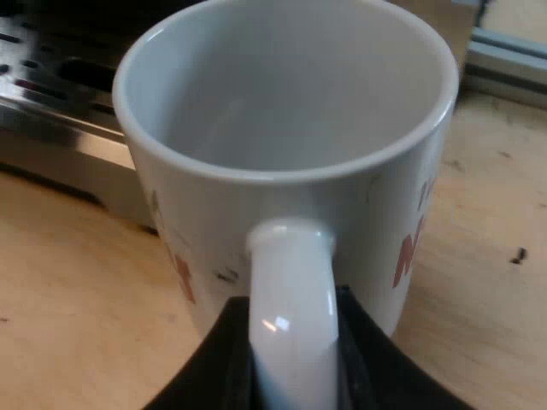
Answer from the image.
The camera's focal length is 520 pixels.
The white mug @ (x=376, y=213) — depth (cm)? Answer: ~11.8 centimetres
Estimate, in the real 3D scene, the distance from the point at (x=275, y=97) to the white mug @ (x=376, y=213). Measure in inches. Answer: ~2.8 inches
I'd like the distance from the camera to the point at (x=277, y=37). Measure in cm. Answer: ~15.9 centimetres
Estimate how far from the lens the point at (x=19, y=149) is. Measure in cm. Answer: ~29.2 centimetres
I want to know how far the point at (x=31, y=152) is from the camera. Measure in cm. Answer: ~29.0 centimetres
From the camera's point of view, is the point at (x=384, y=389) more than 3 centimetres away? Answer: yep
